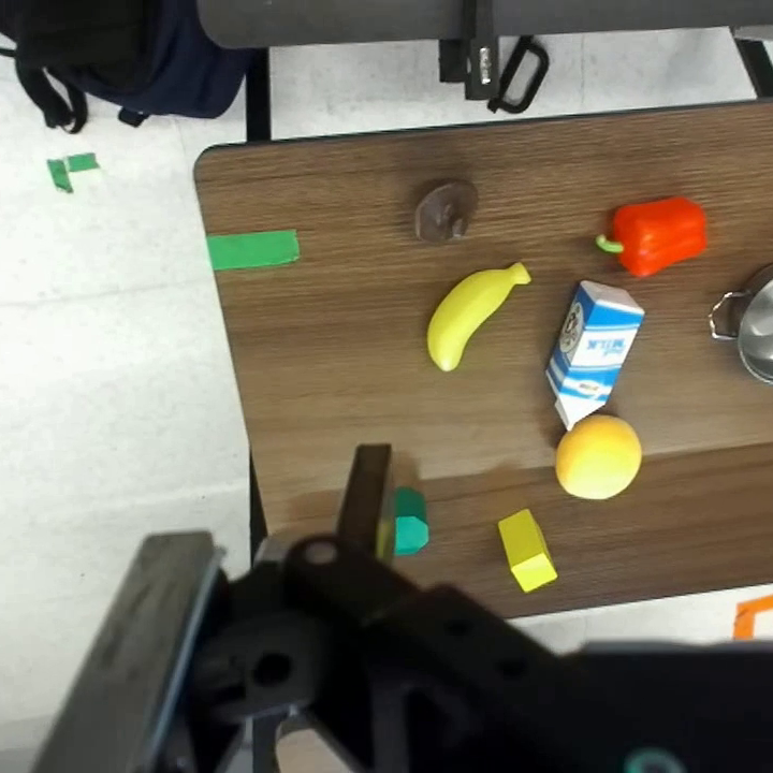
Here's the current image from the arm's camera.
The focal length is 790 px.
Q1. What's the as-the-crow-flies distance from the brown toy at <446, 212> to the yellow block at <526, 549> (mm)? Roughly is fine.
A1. Looks like 296 millimeters.

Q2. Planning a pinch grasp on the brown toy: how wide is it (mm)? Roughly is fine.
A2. Probably around 41 millimeters.

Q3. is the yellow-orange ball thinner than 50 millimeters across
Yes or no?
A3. no

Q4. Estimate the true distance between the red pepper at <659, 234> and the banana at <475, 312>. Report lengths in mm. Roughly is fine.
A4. They're about 140 millimeters apart.

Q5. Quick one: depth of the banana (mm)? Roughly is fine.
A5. Approximately 573 millimeters.

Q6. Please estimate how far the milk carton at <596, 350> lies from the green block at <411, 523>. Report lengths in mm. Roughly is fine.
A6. Roughly 208 millimeters.

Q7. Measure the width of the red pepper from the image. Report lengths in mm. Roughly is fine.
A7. It's about 50 millimeters across.

